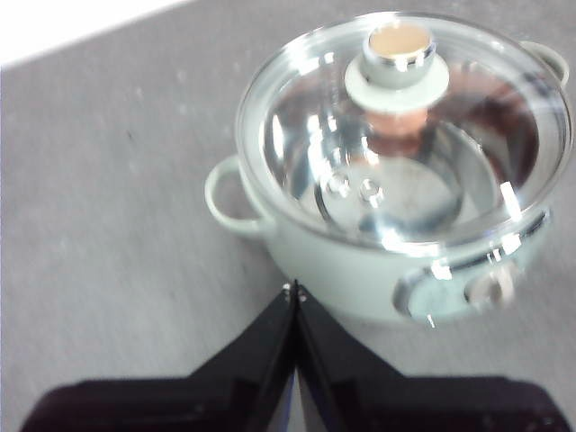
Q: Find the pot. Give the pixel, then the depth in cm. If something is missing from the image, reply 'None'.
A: column 361, row 270, 28 centimetres
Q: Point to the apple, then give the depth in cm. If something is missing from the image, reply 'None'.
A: None
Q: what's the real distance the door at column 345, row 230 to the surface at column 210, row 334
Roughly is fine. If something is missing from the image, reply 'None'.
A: None
